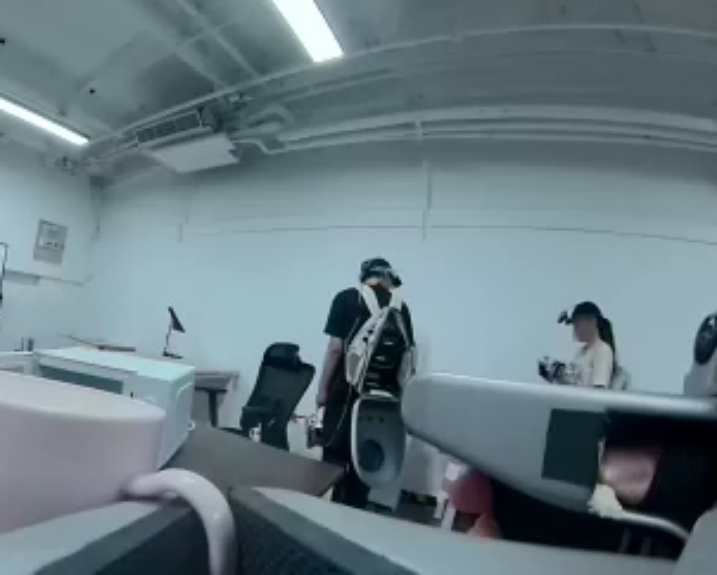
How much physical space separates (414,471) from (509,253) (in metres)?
1.819

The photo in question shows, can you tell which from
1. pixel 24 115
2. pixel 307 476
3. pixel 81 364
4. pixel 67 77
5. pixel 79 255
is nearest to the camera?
pixel 81 364

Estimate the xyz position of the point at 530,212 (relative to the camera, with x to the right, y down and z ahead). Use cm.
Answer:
(135.7, -57.5, 291.6)

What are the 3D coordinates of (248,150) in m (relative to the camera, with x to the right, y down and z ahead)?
(-1.130, -1.535, 3.735)

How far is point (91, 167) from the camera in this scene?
390.9cm

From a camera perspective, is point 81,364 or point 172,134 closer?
point 81,364

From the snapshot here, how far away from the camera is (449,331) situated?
2.914 metres

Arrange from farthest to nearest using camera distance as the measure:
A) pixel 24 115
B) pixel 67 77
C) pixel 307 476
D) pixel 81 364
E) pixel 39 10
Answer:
pixel 67 77, pixel 24 115, pixel 39 10, pixel 307 476, pixel 81 364

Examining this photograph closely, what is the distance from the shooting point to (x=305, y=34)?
186.1 centimetres

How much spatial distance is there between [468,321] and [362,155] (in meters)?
1.720

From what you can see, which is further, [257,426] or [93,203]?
[93,203]

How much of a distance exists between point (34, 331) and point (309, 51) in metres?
4.533

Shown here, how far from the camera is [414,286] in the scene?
3.047 m

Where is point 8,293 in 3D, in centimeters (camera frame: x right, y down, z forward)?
(-414.9, -0.2, 295.2)

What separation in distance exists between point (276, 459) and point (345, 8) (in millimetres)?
2903

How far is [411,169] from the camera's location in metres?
3.215

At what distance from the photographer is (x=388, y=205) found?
3.218m

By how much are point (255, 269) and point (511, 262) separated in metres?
2.239

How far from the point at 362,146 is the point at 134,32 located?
2253mm

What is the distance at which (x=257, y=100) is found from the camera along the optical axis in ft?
10.122

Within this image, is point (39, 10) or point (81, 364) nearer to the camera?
point (81, 364)

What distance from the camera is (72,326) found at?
3.888m

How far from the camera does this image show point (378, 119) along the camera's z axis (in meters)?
2.694
